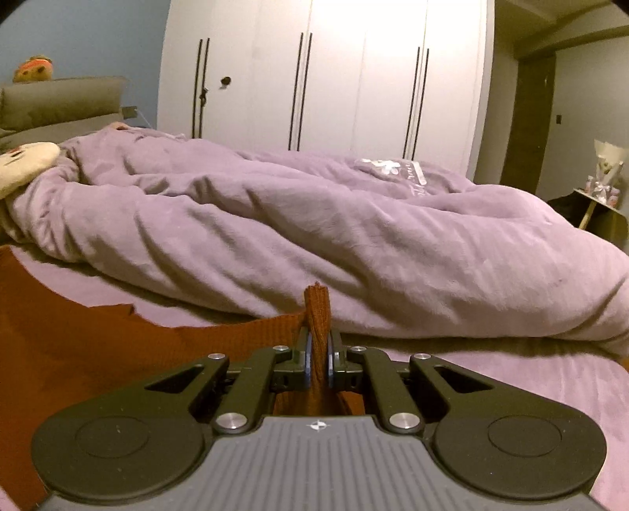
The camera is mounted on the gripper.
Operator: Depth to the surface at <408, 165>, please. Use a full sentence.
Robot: The surface at <408, 165> lies at roughly 37.1 inches from the camera.
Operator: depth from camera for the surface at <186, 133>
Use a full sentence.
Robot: In camera coordinates, the surface at <186, 133> has a depth of 79.2 inches.
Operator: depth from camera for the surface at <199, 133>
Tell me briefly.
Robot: The scene depth at the surface at <199, 133> is 78.7 inches.
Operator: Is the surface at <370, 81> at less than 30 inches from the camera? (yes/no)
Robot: no
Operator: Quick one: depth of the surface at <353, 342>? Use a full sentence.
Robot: The surface at <353, 342> has a depth from the camera of 13.3 inches.
